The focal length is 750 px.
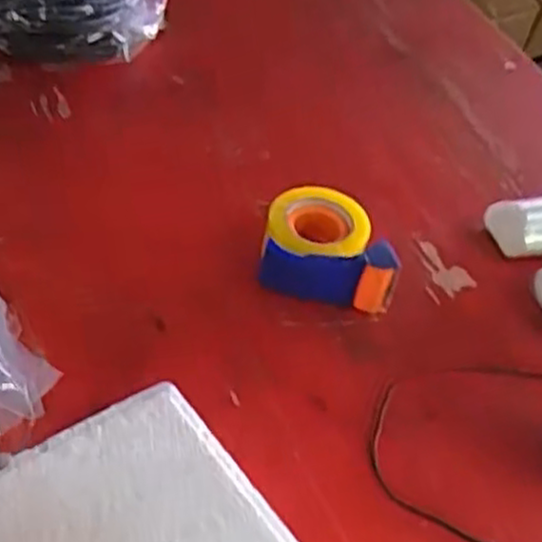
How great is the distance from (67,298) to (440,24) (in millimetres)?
639

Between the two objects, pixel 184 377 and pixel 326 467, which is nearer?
pixel 326 467

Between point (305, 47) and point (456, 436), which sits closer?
point (456, 436)

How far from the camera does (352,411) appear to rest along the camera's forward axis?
2.476 ft

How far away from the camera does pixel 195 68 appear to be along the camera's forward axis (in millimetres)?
1138

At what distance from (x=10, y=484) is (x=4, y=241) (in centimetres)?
34.6

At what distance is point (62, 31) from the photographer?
1020mm

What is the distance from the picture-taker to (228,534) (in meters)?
0.592

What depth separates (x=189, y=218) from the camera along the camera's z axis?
36.19 inches

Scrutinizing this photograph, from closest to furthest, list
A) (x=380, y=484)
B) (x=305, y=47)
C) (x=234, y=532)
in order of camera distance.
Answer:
(x=234, y=532) → (x=380, y=484) → (x=305, y=47)

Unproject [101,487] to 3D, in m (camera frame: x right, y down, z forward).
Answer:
(-0.141, 0.180, 0.598)

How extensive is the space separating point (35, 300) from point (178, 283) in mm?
175

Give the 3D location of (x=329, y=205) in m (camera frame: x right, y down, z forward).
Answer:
(0.060, -0.067, 0.863)

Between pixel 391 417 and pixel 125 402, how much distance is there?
0.879 feet

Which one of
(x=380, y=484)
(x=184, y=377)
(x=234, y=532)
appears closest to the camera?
(x=234, y=532)

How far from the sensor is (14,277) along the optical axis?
2.846 feet

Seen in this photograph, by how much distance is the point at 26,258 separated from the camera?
85.9cm

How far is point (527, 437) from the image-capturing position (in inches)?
30.20

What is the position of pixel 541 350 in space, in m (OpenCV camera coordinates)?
(0.283, 0.089, 0.844)

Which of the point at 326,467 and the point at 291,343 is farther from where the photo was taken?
the point at 291,343

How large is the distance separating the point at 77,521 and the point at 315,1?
844mm

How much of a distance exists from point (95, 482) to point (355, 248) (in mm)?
385

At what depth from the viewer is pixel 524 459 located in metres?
0.752
